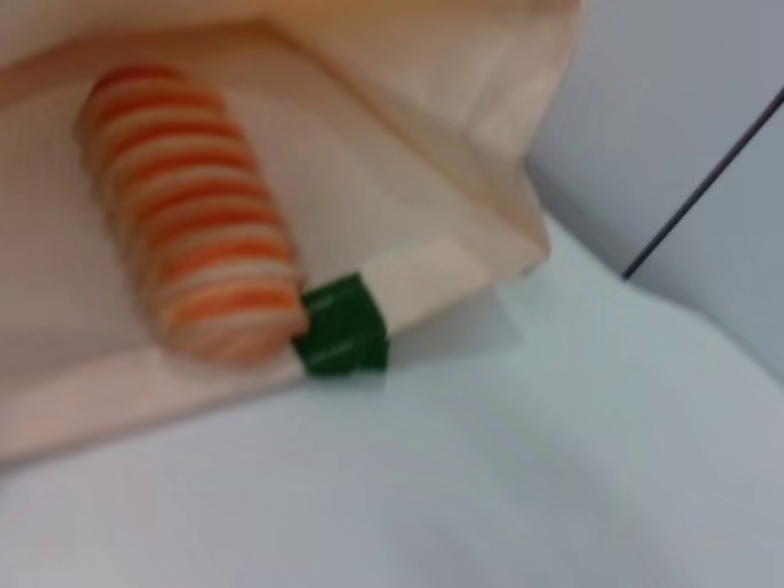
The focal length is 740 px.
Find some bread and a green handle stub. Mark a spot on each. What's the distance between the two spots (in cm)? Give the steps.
Bread: pixel (190, 214), depth ~ 29.0 cm
Green handle stub: pixel (343, 326), depth ~ 29.8 cm
Gap in the image plane ~ 7.4 cm
Depth gap = 29.8 - 29.0 = 0.8 cm
Distance = sqrt(gap in the image plane**2 + depth gap**2) = sqrt(7.4**2 + 0.8**2) = 7.4 cm
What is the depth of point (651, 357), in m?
0.35
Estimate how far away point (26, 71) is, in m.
0.34
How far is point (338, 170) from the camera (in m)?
0.37
